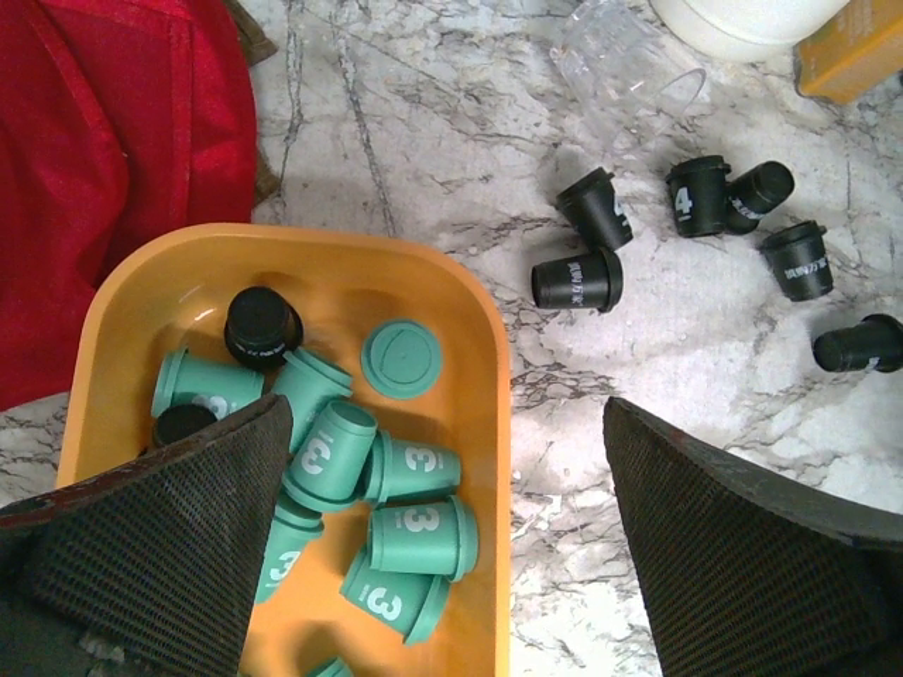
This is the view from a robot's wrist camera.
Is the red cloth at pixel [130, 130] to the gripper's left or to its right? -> left
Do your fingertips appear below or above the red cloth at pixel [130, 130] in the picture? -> Below
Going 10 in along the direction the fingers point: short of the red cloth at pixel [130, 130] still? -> No
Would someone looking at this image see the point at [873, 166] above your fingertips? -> Yes
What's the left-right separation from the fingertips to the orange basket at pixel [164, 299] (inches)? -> left: 4.6
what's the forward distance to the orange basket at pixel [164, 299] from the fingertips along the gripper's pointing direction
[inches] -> 3.3
